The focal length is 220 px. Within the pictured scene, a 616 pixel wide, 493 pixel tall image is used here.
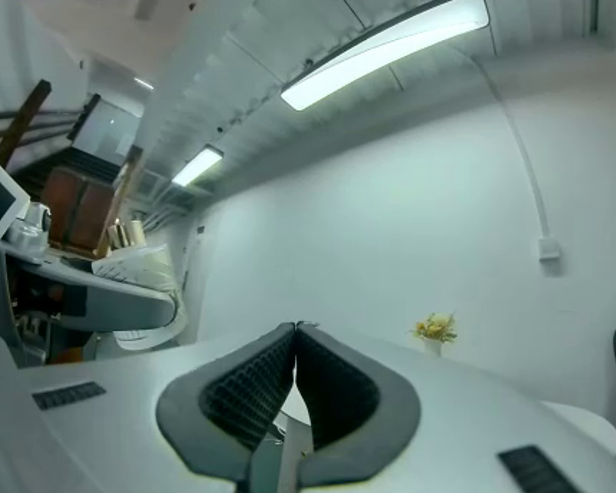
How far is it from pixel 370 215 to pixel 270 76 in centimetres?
139.1

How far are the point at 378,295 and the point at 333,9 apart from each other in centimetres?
177.2

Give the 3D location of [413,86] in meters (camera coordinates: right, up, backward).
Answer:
(0.889, 1.273, -1.374)

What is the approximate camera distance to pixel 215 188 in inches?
138.10

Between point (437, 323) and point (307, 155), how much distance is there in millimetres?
1866

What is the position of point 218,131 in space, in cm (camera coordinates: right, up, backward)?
(-105.7, 132.6, -217.1)

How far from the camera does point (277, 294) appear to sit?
1722mm

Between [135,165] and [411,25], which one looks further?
[135,165]

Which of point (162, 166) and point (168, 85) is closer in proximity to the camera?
point (168, 85)

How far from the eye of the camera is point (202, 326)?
7.593ft

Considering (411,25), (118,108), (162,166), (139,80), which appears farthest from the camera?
(162,166)

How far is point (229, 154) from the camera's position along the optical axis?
263.7cm

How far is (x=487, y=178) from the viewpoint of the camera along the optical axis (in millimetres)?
911

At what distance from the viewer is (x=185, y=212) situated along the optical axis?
13.509ft

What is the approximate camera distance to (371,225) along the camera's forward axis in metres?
1.353

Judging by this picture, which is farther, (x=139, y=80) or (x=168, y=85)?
(x=139, y=80)

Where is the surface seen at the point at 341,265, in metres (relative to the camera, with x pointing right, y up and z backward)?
(0.219, -0.128, -1.413)

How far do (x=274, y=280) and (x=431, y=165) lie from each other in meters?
1.439

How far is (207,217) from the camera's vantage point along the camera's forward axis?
10.785ft

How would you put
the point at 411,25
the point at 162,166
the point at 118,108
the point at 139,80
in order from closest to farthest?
1. the point at 411,25
2. the point at 139,80
3. the point at 118,108
4. the point at 162,166

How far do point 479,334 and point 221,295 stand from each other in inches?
87.53

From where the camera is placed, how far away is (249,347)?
92 mm

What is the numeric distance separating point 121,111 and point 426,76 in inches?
143.06
